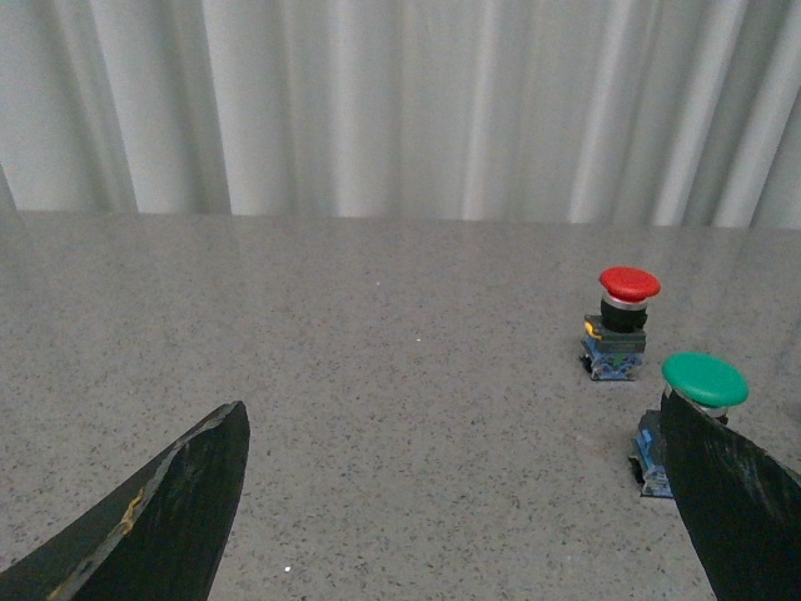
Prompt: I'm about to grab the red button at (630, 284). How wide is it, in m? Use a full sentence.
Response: In reality, the red button at (630, 284) is 0.037 meters wide.

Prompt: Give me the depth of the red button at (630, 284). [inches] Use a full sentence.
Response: The estimated depth of the red button at (630, 284) from the camera is 12.9 inches.

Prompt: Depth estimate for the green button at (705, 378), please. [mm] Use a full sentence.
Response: Looking through the camera, the green button at (705, 378) is about 247 millimeters away.

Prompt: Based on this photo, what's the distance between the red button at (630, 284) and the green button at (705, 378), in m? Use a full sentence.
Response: The green button at (705, 378) lies at a distance from the red button at (630, 284) of about 0.095 meters.

